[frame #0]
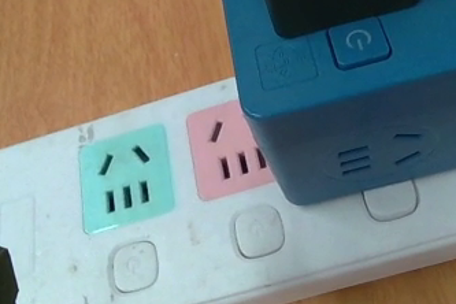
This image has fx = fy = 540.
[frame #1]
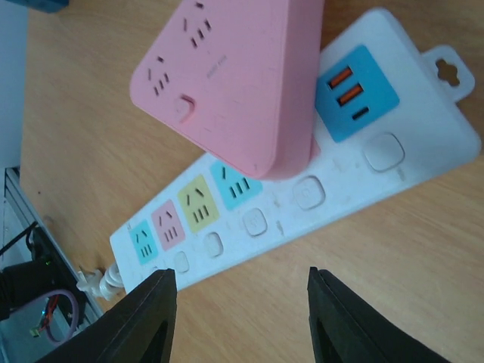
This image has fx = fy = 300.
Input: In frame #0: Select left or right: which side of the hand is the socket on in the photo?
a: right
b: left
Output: b
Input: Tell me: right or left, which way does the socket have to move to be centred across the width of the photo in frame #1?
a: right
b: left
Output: b
